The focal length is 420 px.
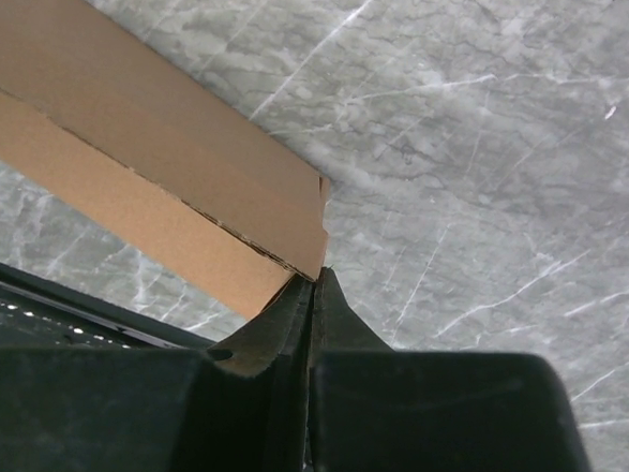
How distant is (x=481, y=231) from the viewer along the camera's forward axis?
11.74 inches

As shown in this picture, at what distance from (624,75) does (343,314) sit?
0.270m

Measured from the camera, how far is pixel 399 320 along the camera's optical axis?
1.084 ft

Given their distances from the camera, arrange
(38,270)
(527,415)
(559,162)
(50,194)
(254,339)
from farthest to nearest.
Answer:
1. (38,270)
2. (50,194)
3. (559,162)
4. (254,339)
5. (527,415)

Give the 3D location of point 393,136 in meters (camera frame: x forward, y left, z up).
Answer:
(0.273, -0.052, 0.065)

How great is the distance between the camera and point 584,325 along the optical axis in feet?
1.078

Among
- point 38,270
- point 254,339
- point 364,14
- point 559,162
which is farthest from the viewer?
point 38,270

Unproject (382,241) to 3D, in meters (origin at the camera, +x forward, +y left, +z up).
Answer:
(0.304, -0.049, -0.004)

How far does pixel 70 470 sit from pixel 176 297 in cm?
31.3

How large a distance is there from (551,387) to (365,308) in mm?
299

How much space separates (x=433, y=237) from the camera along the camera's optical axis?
0.301 meters

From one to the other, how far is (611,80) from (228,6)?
0.791 ft

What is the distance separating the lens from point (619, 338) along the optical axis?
13.10 inches

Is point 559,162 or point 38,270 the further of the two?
point 38,270

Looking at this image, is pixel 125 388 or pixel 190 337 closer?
pixel 125 388

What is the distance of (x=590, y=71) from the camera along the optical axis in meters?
0.253

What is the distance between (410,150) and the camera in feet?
0.906

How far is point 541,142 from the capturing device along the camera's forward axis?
0.889ft

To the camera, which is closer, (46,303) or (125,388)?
(125,388)

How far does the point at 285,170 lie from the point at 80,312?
22.2 centimetres

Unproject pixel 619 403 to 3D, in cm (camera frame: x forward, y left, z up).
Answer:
(36.1, -26.9, -14.8)

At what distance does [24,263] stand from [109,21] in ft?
0.622

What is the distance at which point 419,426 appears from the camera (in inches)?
1.18
